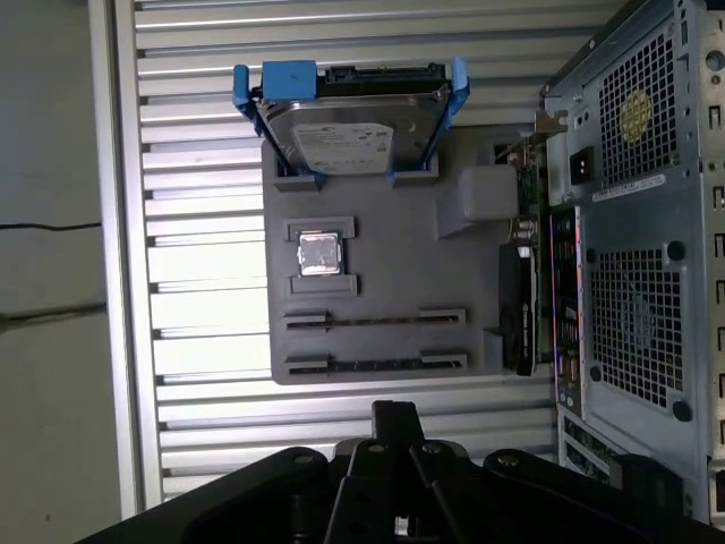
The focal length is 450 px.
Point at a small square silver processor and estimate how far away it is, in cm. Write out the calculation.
Position in the image: (318, 248)
Edge pixels: (318, 231), (321, 274)
Span in the image = √((321 − 318)² + (274 − 231)²) = 43 px
True span ≈ 3.4 cm
Depth = focal length × true span ÷ span in the image = 450 × 3.4 ÷ 43 = 35.6 cm
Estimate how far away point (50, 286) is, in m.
1.105
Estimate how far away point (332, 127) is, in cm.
25.6
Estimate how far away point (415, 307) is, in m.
0.370
